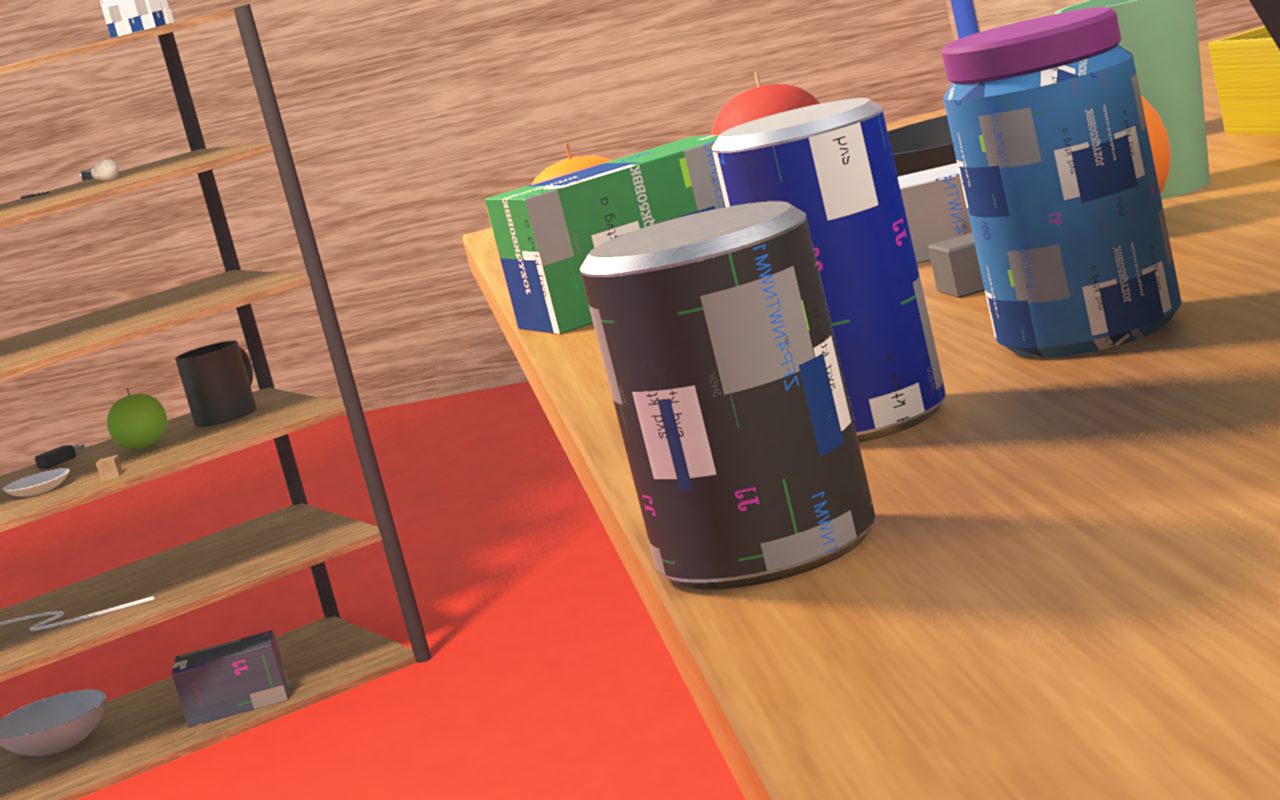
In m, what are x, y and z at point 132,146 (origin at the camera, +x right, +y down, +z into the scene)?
(-1.006, -0.503, 4.495)

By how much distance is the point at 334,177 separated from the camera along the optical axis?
4.399 m

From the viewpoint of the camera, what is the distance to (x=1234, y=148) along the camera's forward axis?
1.297 metres

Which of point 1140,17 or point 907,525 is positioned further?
point 1140,17

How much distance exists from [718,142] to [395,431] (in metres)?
3.426

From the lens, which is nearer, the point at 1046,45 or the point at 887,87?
the point at 1046,45

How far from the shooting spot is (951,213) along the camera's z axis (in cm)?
118.0

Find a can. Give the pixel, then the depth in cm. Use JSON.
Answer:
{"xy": [730, 395], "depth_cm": 69.5}

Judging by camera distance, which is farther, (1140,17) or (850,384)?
(1140,17)

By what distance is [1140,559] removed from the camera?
0.647 metres

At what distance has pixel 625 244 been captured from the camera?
72.4 cm

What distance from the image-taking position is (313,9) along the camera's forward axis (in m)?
4.318

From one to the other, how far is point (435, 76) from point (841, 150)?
3.529 meters

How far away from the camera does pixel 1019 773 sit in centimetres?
52.3

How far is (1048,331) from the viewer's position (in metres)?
0.902

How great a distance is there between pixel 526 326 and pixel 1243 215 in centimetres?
40.3

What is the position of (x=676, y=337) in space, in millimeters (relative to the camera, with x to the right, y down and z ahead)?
(11, -19, 693)

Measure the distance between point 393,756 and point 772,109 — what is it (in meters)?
1.190
